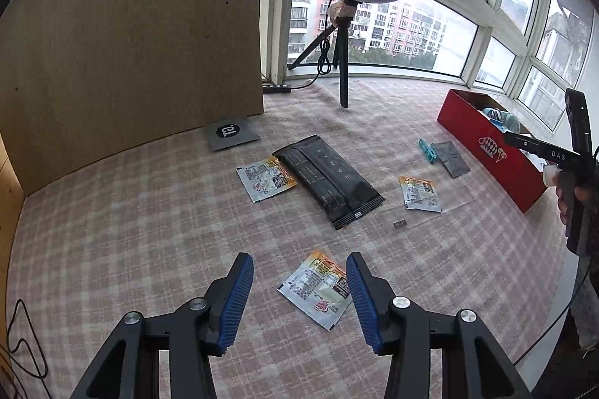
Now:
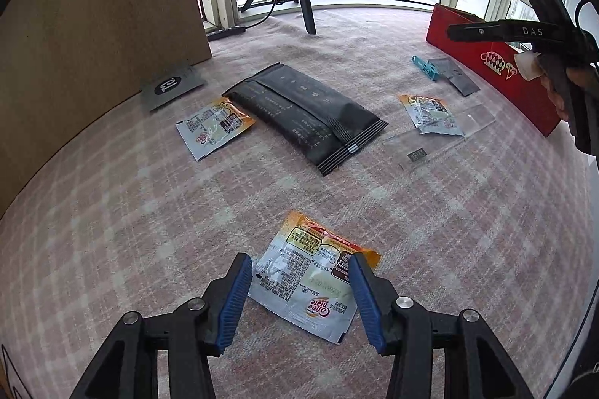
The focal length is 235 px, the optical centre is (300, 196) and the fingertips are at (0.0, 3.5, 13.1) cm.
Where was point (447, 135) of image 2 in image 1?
[427, 211]
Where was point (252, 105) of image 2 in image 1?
[296, 170]
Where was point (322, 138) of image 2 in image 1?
[339, 205]
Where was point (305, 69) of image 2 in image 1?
[335, 144]
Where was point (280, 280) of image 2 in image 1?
[302, 287]
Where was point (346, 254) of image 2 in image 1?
[343, 279]
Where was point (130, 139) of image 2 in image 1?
[197, 169]
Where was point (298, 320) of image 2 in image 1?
[309, 311]
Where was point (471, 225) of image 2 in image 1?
[428, 275]
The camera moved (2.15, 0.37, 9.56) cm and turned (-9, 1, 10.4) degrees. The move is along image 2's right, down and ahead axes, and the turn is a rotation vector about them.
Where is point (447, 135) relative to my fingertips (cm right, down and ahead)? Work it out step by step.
Match in image 1: (427, 211)
Lens distortion: too large to triangulate
Depth ≈ 19.1 cm
Right of the camera ≈ 14.3 cm
Down from the camera ≈ -6.0 cm
Offset = (right, down, depth) - fingertips = (14.3, -6.0, 19.1) - (0.0, 3.5, 13.1) = (14.3, -9.5, 6.0) cm
Between the fingers? no
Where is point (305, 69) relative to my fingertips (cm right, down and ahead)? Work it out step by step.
Match in image 1: (335, 144)
Lens distortion: too large to triangulate
Depth ≈ 24.5 cm
Right of the camera ≈ 0.6 cm
Down from the camera ≈ -14.9 cm
Offset = (right, down, depth) - fingertips = (0.6, -14.9, 24.5) - (0.0, 3.5, 13.1) = (0.6, -18.4, 11.4) cm
Between the fingers? no
